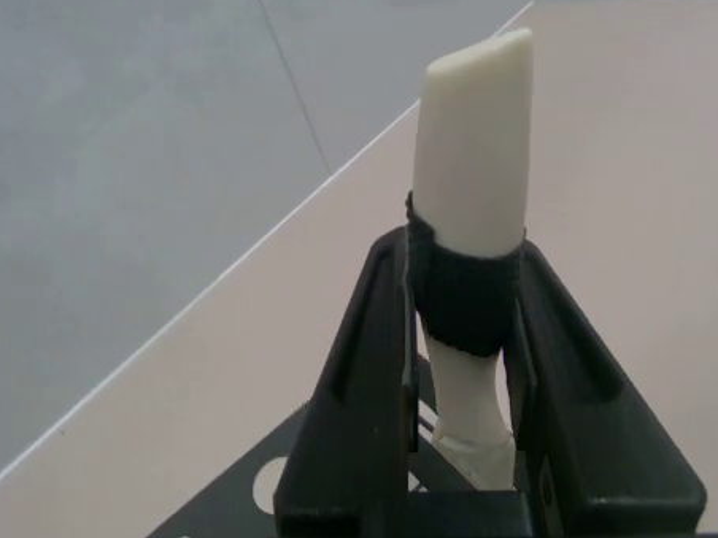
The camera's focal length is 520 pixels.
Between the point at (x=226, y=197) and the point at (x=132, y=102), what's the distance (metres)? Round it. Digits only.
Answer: 0.13
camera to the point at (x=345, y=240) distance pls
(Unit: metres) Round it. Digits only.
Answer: 0.60
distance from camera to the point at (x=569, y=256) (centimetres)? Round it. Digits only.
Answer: 47
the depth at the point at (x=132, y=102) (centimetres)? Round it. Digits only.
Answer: 48
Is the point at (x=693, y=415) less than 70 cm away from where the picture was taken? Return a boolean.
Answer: True
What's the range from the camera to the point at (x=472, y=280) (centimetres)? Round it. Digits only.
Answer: 9
